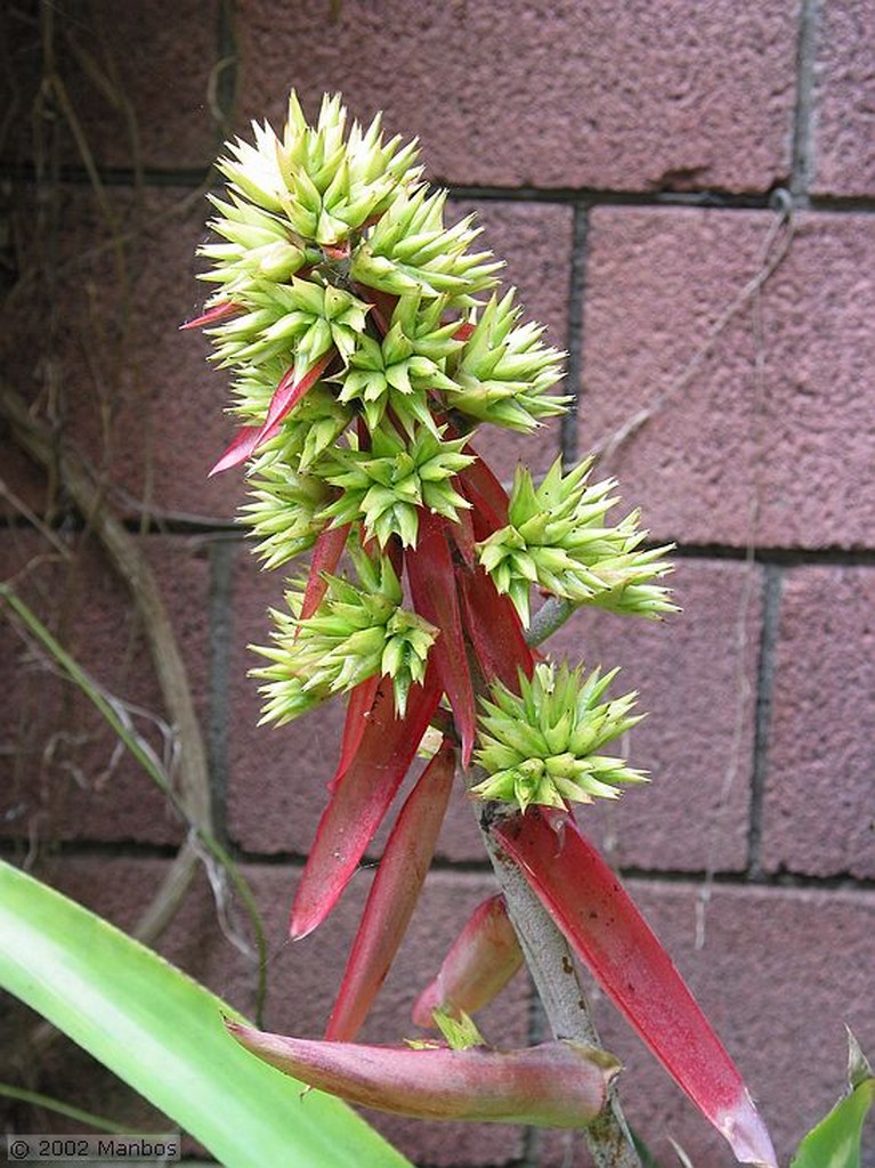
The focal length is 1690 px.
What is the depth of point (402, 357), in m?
0.70
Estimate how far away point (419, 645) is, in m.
0.72
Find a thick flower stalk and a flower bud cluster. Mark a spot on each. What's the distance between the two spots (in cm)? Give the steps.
Thick flower stalk: at (430, 602), depth ≈ 73.6 cm
Flower bud cluster: at (574, 548), depth ≈ 73.8 cm
Offset in the image plane ≈ 6.7 cm
Depth offset = 73.8 − 73.6 = 0.2 cm
Total distance = √(offset in the image plane² + depth offset²) = √(6.7² + 0.2²) = 6.7 cm
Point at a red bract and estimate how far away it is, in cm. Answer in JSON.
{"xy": [450, 1078], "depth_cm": 70.6}
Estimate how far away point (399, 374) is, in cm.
69.2
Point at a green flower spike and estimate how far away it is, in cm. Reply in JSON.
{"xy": [321, 173], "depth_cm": 70.6}
